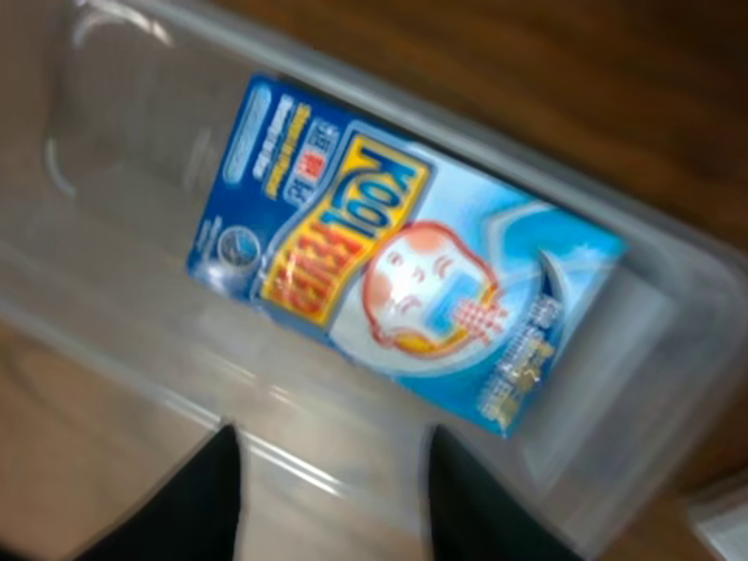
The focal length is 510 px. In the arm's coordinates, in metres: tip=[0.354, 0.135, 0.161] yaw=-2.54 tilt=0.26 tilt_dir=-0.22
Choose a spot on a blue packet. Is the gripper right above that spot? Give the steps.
Blue packet: pixel (388, 248)
Spot straight below the gripper: (391, 286)
Gap right in the picture ~ -0.002 m
Gap up in the picture ~ 0.017 m
Picture right, in the arm's axes = (cos(yaw), sin(yaw)) = (cos(-2.54), sin(-2.54)) = (-0.824, -0.566)
Picture up, in the arm's axes = (-sin(yaw), cos(yaw)) = (0.566, -0.824)
Move = gap right * picture right + gap up * picture up = -0.002 * (-0.824, -0.566) + 0.017 * (0.566, -0.824) = (0.011, -0.013) m
Target = tip + move = (0.354, 0.135) + (0.011, -0.013) = (0.365, 0.122) m
Distance to move = sqrt(0.011**2 + (-0.013)**2) = 0.017 m
Lined up (within 0.02 m)? 0.017 < 0.02, so yes
